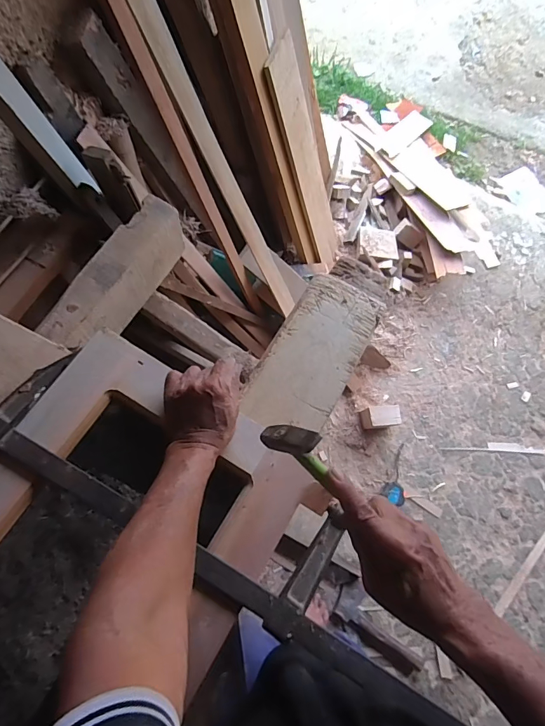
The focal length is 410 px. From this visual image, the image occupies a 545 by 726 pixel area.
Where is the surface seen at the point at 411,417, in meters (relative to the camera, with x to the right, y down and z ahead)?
(0.465, 0.181, 1.365)

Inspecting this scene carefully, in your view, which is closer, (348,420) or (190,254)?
(190,254)

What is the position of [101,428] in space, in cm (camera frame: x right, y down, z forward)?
(-22.7, 8.7, 54.5)

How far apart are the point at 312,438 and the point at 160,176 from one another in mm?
893

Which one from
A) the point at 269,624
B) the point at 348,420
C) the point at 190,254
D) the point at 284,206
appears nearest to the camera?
the point at 269,624

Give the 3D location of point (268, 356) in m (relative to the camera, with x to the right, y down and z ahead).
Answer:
(-0.007, -0.010, 0.659)

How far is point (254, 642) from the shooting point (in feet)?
2.06

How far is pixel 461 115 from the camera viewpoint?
1946mm

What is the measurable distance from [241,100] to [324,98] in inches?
46.71

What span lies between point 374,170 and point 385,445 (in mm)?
1094

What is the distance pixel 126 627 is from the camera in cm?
27.4

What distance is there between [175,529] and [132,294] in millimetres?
488

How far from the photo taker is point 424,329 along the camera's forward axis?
1.46m

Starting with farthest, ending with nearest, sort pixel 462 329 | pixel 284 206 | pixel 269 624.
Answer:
pixel 462 329, pixel 284 206, pixel 269 624

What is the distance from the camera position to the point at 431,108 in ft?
6.30

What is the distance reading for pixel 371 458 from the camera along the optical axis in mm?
1303

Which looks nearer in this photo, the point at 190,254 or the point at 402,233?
the point at 190,254

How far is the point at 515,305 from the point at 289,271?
3.146 feet

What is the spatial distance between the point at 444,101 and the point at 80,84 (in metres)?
1.82

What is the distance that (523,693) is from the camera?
0.32 meters

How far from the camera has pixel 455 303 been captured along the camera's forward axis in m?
1.51

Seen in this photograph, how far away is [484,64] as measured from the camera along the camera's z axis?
208.9 cm

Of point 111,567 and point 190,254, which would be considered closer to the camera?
point 111,567
